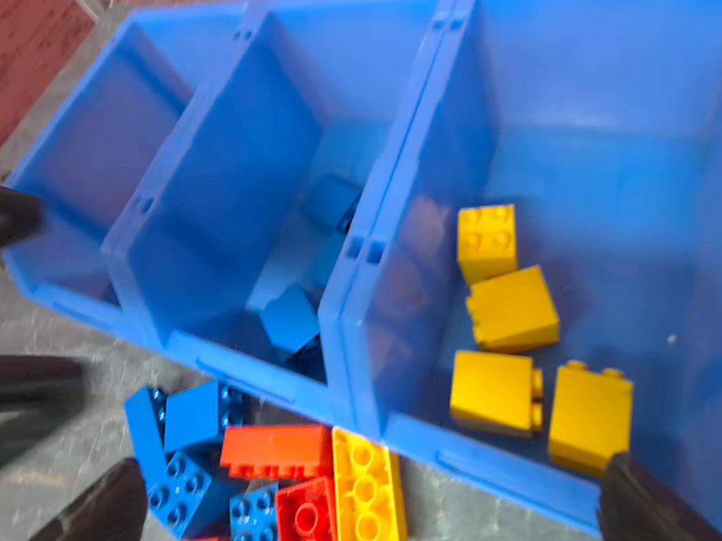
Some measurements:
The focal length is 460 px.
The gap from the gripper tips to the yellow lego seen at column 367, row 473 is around 0.173 meters.
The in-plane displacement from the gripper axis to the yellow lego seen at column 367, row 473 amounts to 0.001 meters left and 0.136 meters down.
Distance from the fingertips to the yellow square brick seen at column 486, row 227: 0.193 meters.
